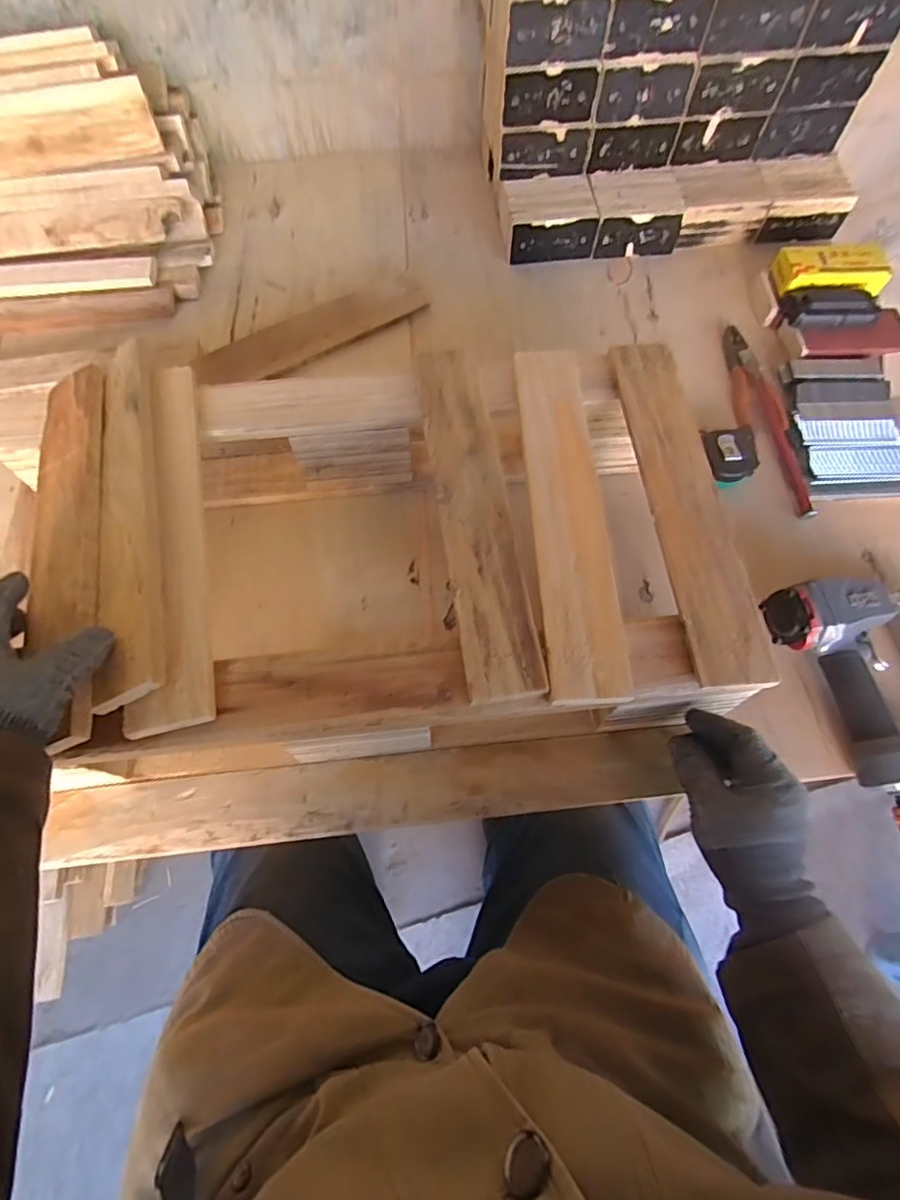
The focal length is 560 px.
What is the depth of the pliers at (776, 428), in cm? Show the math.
Edge pixels: (735, 327), (799, 517)
Real size across the line of sight: about 24.0 cm
Apparent size = sqrt((799 - 735)^2 + (517 - 327)^2) = 200 px
Depth = focal length * real size / apparent size = 560 * 24.0 / 200 = 67.2 cm
